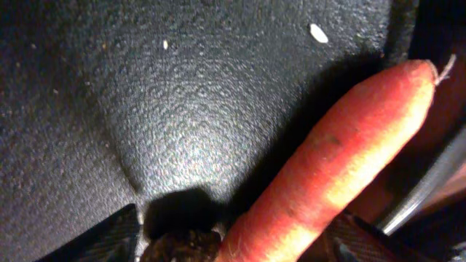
Query: What's the left-right and up-down distance between where the gripper is pointing and the long orange carrot? Answer in centimetres.
Result: Right: 3.0 centimetres, up: 3.1 centimetres.
Query: What lateral offset separates the round black tray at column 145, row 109 from the gripper's fingertips? Answer in centimetres.
Result: Left: 2.6 centimetres.
Query: Camera frame question: should the TCP go up or down to point at the round black tray?
Result: Up.
